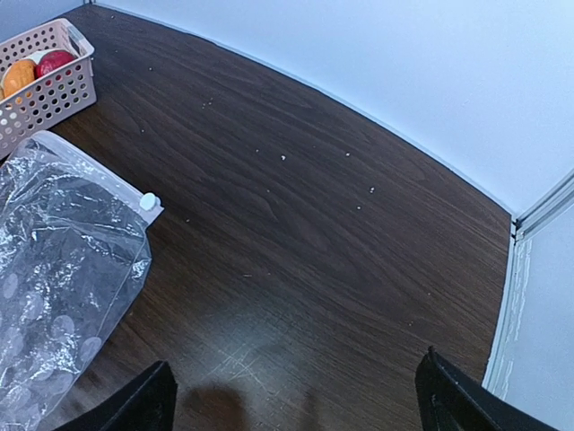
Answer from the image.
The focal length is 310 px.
Q1. Give me the depth of the point at [301, 217]. In mm, please.
A1. It's 315mm away.

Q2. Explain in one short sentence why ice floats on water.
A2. Ice floats because it is less dense than liquid water.

Q3. What's the additional depth of the point at [166, 245] compared with the point at [256, 408]? In mm, please.
A3. Roughly 61mm farther from the camera.

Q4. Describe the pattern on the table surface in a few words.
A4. Dark brown wood grain

Q5. Find the depth of the white slider at [150, 202]. In mm, please.
A5. Around 223mm.

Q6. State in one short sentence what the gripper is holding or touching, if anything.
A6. The gripper isn't holding or touching anything.

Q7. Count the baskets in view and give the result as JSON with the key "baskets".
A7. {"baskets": 1}

